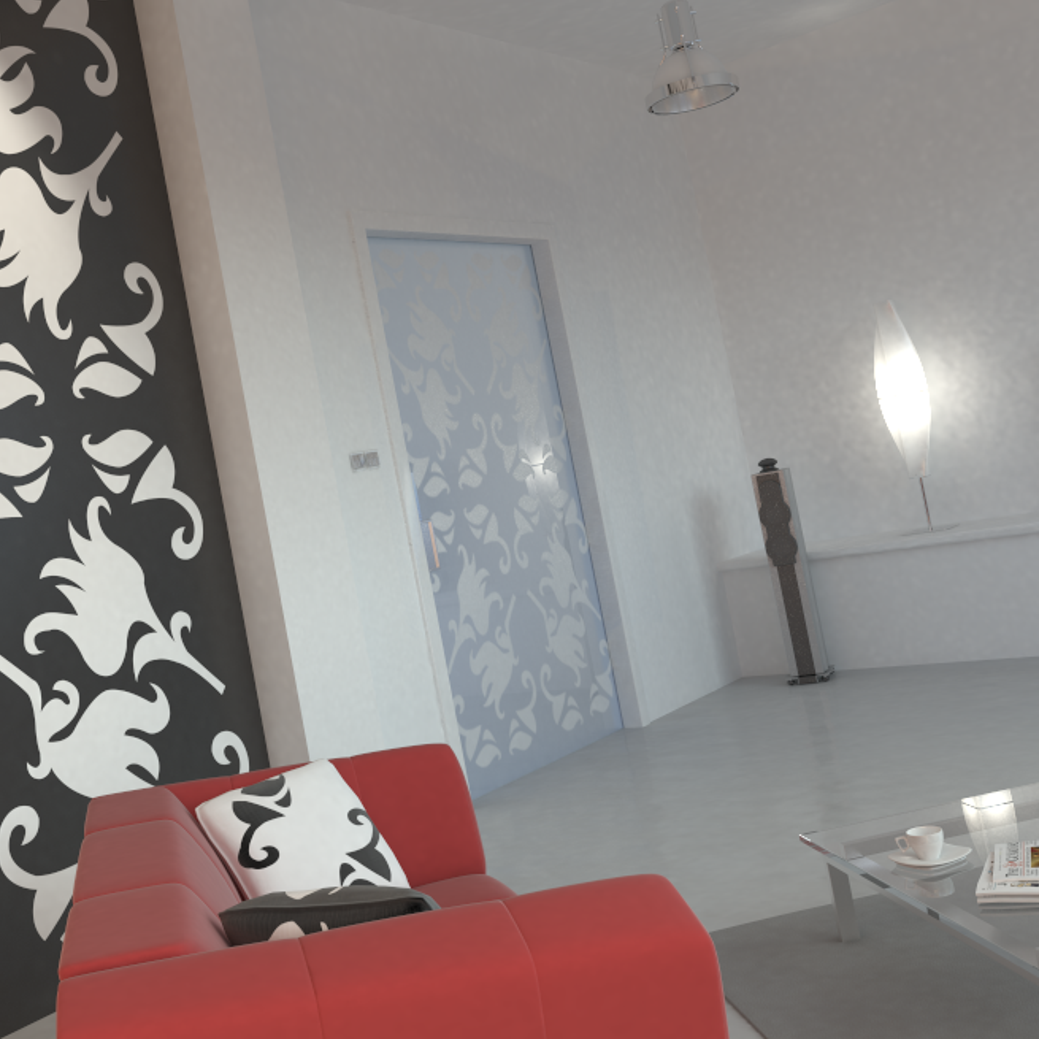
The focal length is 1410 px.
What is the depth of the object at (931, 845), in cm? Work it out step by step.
Edge pixels: (896, 841), (970, 853)
Actual size ≈ 17.0 cm
Apparent size = sqrt((970 - 896)^2 + (853 - 841)^2) = 75 px
Depth = focal length * actual size / apparent size = 1410 * 17.0 / 75 = 319.6 cm
